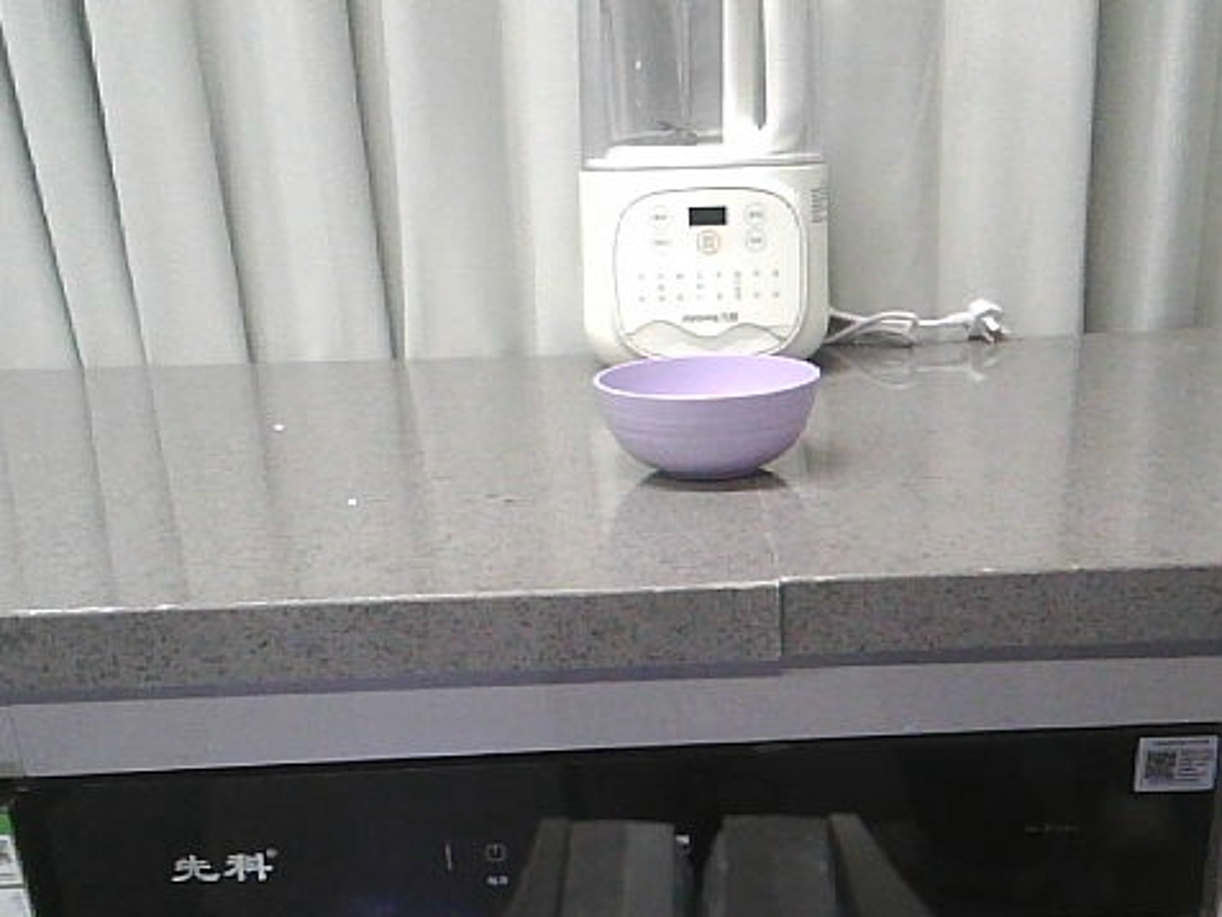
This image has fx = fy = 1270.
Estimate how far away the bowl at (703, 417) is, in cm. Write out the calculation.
True span ≈ 11.8 cm
Opposite edges: (603, 417), (808, 417)
Span in pixels = 808 − 603 = 205 px
Distance = focal length × true span / span in pixels = 1270 × 11.8 / 205 = 73.1 cm
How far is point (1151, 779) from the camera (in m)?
0.639
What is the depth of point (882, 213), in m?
1.161
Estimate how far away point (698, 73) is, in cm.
101.9
